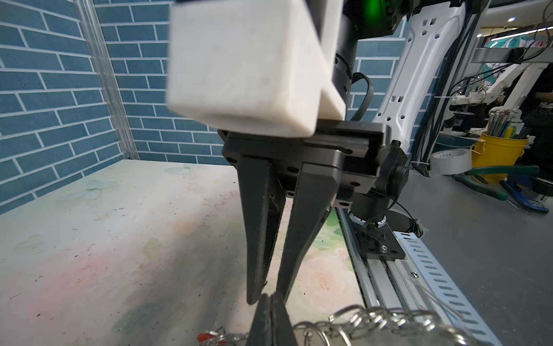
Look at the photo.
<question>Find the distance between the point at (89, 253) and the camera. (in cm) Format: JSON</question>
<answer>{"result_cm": 32.3}</answer>
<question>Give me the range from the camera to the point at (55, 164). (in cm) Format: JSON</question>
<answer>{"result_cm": 51.9}</answer>
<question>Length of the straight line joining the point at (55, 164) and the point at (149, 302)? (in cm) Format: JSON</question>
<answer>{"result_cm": 53.4}</answer>
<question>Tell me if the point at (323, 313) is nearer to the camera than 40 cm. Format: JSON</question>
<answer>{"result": true}</answer>
